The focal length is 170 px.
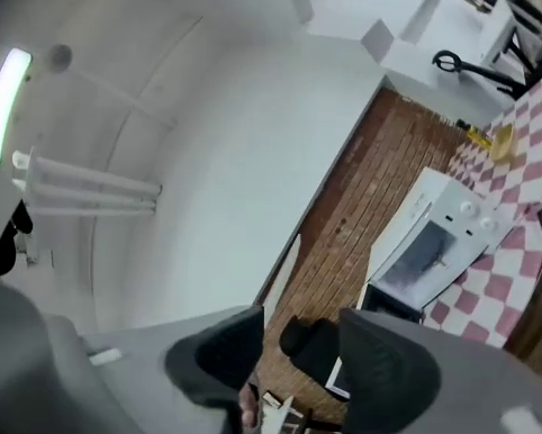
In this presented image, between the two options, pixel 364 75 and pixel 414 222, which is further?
pixel 364 75

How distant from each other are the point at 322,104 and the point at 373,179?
631 mm

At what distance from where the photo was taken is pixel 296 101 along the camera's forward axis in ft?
3.602

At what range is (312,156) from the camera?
1026 millimetres

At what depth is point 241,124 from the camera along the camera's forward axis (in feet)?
4.178

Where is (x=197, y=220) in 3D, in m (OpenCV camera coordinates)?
(-0.605, 0.029, 1.379)

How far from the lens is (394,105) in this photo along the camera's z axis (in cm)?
94.1

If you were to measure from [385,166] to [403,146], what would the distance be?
8.36 inches

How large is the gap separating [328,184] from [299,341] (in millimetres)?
1074

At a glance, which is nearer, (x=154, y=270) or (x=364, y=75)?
(x=364, y=75)

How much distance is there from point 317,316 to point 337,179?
38.53 inches

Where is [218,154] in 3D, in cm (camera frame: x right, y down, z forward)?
(-42.7, -49.9, 133.8)

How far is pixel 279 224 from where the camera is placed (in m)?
1.082

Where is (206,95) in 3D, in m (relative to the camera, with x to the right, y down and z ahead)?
(-0.679, -1.205, 1.497)

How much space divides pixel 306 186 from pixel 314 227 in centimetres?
29.2

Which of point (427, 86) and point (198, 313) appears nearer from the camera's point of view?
point (427, 86)

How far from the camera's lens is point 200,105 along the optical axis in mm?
1512

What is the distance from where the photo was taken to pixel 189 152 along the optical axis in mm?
1493

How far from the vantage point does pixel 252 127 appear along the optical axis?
4.023 ft

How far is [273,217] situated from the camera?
110.1 centimetres

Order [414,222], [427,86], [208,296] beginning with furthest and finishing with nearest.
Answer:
1. [208,296]
2. [427,86]
3. [414,222]

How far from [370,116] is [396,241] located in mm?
1046

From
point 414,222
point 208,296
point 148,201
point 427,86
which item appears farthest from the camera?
point 148,201
